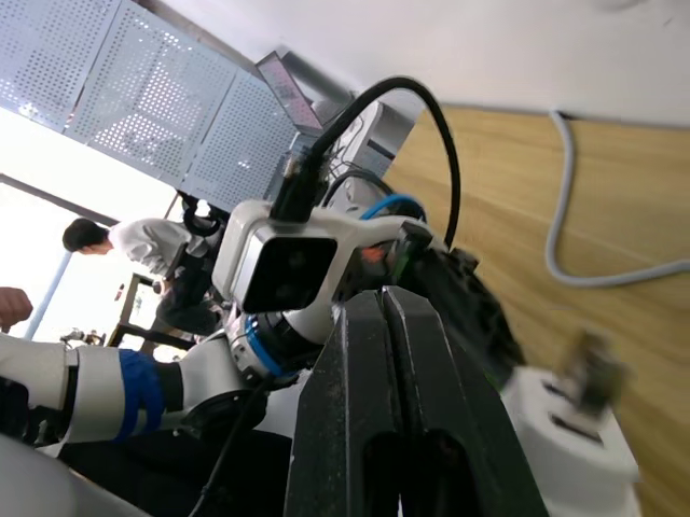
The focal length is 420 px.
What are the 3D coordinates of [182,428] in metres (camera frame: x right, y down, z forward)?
(-0.128, 0.136, 0.334)

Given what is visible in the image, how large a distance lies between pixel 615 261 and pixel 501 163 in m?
0.20

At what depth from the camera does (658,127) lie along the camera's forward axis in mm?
371

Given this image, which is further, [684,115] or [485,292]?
[684,115]

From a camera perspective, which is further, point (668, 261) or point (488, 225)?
point (488, 225)

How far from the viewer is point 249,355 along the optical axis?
12.96 inches

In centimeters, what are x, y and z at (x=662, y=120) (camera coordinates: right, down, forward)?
(29.4, -12.7, 38.1)

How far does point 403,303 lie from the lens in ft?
0.28

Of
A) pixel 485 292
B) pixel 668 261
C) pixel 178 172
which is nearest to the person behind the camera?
pixel 485 292

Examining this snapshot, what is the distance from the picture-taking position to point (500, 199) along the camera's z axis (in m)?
0.48

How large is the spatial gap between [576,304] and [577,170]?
142 mm

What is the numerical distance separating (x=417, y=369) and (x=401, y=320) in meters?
0.01

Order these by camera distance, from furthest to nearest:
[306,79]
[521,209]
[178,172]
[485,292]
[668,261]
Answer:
[178,172], [306,79], [521,209], [668,261], [485,292]

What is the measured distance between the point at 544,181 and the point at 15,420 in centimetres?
48.8

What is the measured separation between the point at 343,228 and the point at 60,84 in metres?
1.55

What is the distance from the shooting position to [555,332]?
0.37m

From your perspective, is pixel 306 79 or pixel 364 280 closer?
pixel 364 280

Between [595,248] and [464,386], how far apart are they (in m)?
0.37

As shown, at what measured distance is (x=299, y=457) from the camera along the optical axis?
0.06 metres

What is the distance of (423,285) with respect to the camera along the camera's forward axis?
7.22 inches

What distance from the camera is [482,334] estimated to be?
5.24 inches

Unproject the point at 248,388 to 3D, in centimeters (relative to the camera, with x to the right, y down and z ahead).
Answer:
(-7.7, 10.6, 34.1)

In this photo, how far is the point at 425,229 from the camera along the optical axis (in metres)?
0.20
